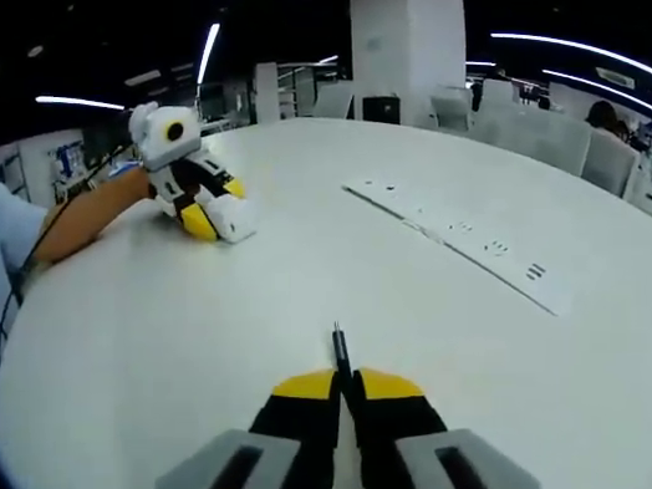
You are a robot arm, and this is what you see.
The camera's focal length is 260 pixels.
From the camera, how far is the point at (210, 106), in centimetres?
514.5 centimetres
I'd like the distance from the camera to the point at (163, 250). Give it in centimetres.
25.4 centimetres
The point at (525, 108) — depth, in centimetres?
61.3 centimetres
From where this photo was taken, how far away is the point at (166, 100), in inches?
182.3 inches
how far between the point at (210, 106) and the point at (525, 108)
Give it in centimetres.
632.0 centimetres
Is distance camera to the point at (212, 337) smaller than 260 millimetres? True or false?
True
